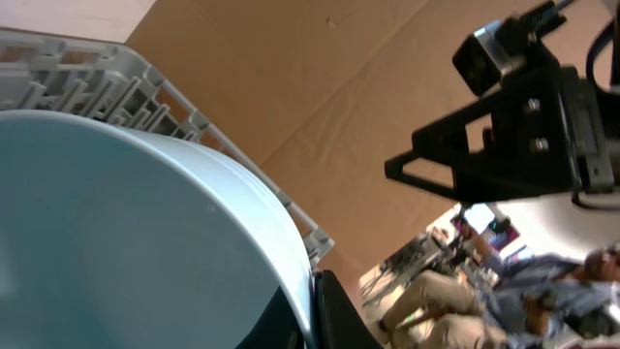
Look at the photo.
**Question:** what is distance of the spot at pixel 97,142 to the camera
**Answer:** 10.0 cm

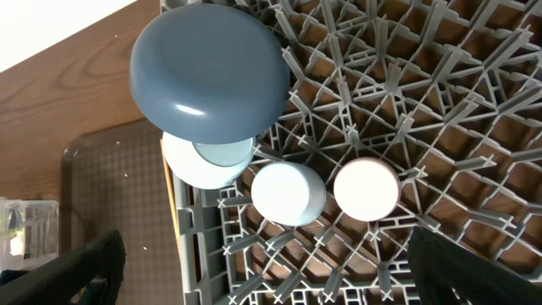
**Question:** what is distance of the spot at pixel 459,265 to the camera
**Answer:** 7.6 cm

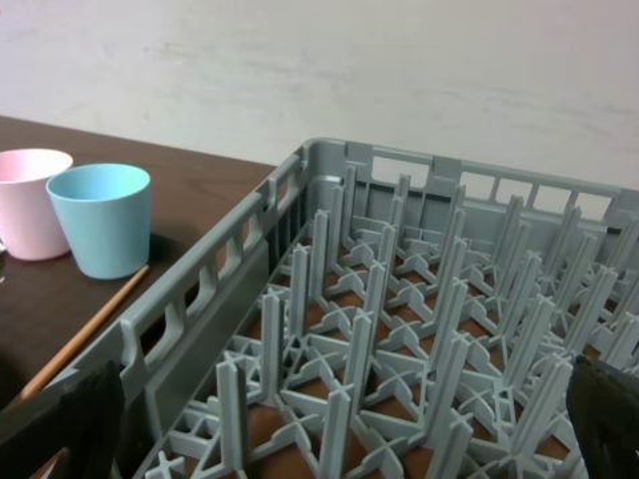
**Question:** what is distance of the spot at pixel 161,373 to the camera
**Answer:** 23.6 cm

